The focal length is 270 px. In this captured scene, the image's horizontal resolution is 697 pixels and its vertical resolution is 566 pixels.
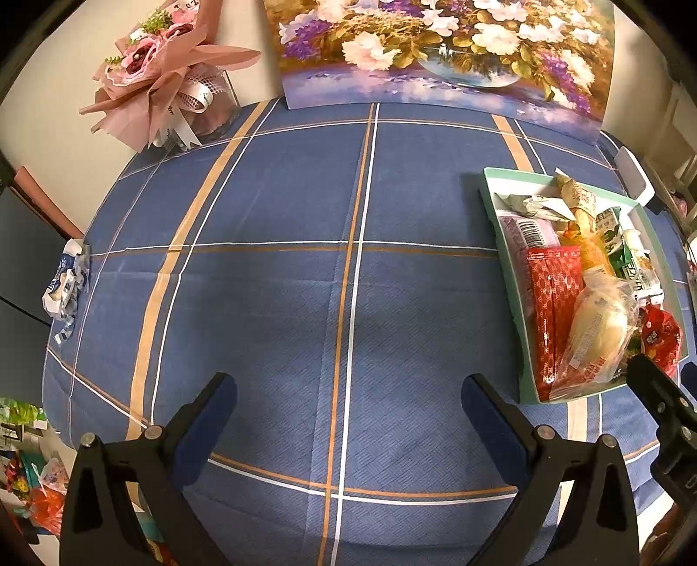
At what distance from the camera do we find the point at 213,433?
79 millimetres

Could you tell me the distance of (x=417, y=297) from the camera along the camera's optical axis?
0.22 metres

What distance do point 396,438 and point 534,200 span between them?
0.769 feet

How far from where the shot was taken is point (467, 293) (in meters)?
0.21

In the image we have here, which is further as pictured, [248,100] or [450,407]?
[248,100]

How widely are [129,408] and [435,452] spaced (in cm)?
31.7

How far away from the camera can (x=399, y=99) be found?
345 mm

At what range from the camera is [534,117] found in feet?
0.97

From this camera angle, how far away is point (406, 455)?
171 mm

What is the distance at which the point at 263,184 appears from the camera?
0.994 feet

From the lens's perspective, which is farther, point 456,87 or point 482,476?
point 456,87

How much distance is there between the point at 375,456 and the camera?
17.4 centimetres

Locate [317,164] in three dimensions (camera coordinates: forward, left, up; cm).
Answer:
(30.4, 3.8, 16.7)

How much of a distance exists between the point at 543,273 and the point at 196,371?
31.0 cm

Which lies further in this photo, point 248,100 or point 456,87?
point 248,100

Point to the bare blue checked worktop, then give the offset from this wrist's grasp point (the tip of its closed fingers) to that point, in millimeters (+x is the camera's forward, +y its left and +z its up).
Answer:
[270,305], offset (104, 69, 29)

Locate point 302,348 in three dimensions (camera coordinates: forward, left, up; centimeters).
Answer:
(21.5, 3.6, -4.1)

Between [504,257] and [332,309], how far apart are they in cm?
15.7
